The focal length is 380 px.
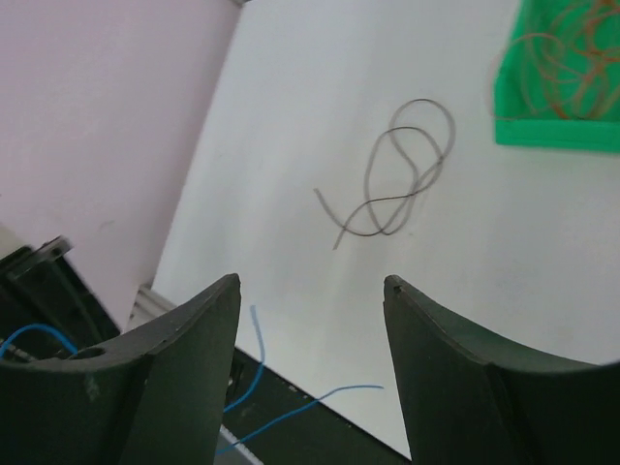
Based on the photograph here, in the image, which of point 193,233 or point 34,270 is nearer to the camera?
point 34,270

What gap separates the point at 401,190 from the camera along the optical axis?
1.660 feet

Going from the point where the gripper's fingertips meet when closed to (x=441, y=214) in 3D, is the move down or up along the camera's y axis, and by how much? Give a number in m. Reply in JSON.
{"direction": "up", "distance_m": 0.042}

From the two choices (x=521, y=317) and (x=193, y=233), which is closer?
(x=521, y=317)

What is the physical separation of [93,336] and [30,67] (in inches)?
25.39

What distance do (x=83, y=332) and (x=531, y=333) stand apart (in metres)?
0.39

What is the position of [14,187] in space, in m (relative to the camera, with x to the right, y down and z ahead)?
(-0.544, -0.086, 0.678)

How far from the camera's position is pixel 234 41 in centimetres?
87.1

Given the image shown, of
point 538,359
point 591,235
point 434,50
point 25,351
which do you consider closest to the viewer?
point 538,359

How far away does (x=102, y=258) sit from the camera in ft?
2.66

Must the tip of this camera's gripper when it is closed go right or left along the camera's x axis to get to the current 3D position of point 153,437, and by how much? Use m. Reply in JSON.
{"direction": "left", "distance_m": 0.029}

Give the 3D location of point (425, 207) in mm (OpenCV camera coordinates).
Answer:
(141, -35, 478)

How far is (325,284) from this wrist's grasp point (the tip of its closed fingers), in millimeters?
405

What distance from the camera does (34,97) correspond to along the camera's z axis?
67.2 cm

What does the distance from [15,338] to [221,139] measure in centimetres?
64.3

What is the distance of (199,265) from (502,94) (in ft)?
1.98

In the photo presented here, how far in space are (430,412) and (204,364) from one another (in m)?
0.06

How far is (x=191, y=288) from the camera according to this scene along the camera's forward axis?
760 mm

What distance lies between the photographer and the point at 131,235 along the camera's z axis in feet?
2.78

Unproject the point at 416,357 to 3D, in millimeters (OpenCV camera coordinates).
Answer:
(27, 32, 100)

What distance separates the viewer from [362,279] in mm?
513

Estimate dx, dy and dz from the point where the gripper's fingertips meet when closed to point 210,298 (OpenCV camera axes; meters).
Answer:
(-0.028, 0.001, -0.041)

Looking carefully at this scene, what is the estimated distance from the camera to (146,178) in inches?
33.28

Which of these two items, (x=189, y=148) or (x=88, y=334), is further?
(x=189, y=148)

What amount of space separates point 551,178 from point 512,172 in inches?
1.55

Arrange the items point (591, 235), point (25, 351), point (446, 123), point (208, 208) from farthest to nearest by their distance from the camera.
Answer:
point (208, 208)
point (446, 123)
point (591, 235)
point (25, 351)

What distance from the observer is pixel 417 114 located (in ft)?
1.70
